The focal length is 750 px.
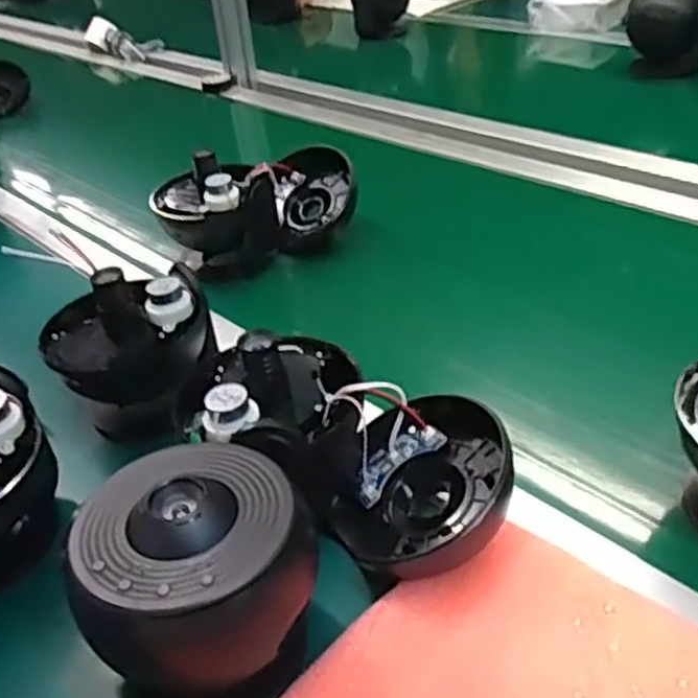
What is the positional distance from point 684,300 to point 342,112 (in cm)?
66.7

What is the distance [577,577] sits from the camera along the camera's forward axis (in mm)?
403

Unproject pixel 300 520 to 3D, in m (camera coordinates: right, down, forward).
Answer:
(-0.024, 0.085, 0.365)

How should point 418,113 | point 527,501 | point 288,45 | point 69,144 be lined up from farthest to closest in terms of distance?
point 288,45, point 69,144, point 418,113, point 527,501

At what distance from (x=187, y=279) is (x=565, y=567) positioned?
32.0 cm

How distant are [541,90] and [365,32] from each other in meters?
0.761

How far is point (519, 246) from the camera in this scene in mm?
712

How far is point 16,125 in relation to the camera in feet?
3.967

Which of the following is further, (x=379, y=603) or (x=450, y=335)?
(x=450, y=335)

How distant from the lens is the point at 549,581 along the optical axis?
1.319 ft

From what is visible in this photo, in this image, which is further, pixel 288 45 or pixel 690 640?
pixel 288 45

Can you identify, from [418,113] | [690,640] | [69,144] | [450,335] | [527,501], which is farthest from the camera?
[69,144]

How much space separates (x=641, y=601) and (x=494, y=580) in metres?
0.074

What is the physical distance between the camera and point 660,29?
3.386 feet

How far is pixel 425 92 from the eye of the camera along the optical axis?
6.711 feet

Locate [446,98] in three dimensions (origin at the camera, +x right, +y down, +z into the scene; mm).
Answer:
(267, -685, 2063)

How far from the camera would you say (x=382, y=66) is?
144.1 centimetres

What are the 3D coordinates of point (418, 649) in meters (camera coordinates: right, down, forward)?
(0.036, 0.154, 0.380)

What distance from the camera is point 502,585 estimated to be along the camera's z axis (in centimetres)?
40.3

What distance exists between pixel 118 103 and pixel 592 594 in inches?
43.83

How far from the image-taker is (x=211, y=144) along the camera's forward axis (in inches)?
49.98
